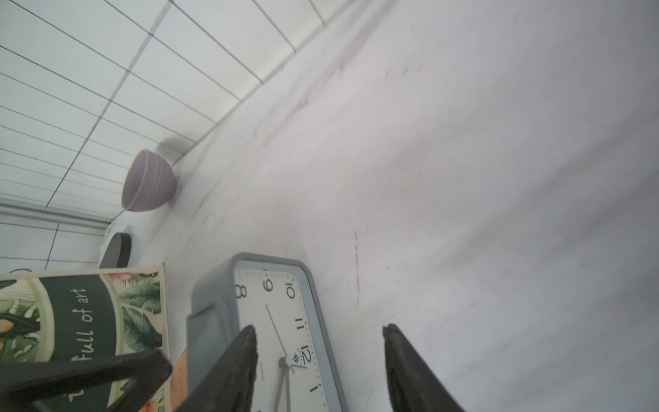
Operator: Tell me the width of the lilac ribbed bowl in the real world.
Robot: 11.0 cm
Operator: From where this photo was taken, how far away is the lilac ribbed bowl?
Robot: 40.6 cm
